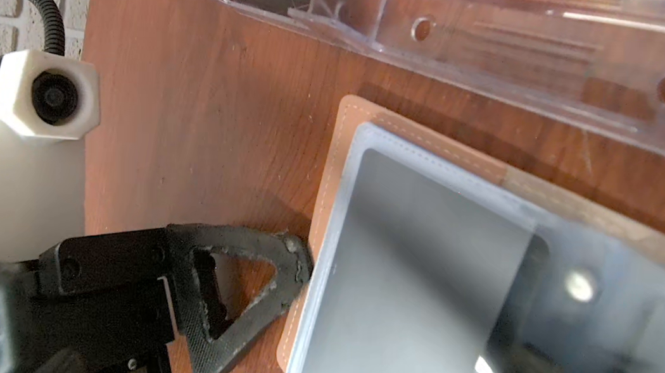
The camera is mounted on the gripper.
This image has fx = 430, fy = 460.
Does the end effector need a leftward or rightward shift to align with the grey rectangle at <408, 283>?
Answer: With respect to the fingers, the grey rectangle at <408, 283> is located on the right.
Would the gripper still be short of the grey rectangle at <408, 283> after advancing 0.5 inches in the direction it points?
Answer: Yes.
